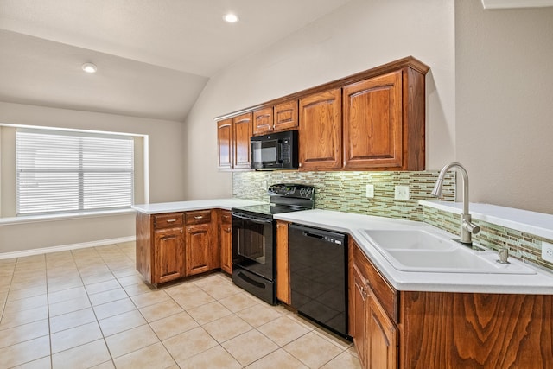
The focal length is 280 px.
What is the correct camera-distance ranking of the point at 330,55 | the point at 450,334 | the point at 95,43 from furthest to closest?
the point at 95,43 > the point at 330,55 > the point at 450,334

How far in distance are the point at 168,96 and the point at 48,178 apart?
2.43m

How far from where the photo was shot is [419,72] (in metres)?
2.12

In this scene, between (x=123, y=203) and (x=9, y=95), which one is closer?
(x=9, y=95)

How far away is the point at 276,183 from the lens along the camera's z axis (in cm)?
364

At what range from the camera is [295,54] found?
330cm

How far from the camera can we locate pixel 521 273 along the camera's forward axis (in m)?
1.14

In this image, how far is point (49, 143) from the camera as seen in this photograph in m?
4.71

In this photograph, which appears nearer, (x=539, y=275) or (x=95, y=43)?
(x=539, y=275)

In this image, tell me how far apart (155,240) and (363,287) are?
94.4 inches

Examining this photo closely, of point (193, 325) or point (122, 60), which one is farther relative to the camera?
point (122, 60)

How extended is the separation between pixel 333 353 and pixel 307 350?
0.65ft

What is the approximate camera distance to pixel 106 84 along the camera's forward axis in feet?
14.1

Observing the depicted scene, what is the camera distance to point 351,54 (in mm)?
2729

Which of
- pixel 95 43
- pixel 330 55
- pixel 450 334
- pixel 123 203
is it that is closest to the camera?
pixel 450 334

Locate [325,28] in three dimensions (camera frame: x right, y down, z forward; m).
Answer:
(0.52, -1.65, 2.96)

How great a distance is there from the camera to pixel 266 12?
116 inches

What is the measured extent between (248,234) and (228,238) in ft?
1.66

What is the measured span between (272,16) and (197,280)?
126 inches

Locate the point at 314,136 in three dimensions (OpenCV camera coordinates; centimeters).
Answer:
(37, -46, 266)

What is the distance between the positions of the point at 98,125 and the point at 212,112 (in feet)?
6.72

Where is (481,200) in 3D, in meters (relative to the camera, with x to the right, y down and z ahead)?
(1.47, 0.11, 2.00)

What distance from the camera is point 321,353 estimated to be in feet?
6.75
